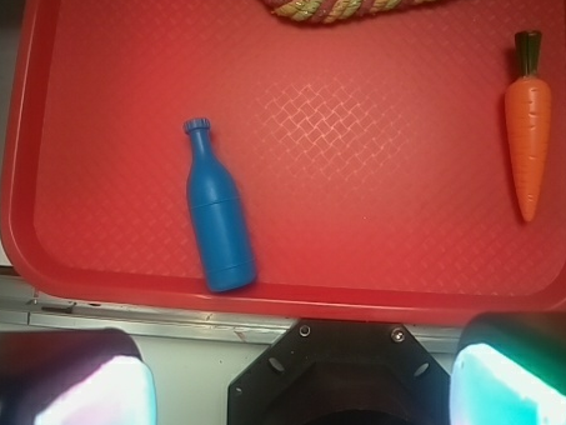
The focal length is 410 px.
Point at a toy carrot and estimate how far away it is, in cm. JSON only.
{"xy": [527, 138], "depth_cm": 27.7}
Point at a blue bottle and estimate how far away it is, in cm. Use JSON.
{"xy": [219, 218], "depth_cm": 27.0}
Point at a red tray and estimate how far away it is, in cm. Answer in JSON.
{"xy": [411, 206], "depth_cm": 29.4}
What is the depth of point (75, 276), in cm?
28.6
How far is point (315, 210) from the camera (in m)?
0.294
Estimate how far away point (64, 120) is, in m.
0.301
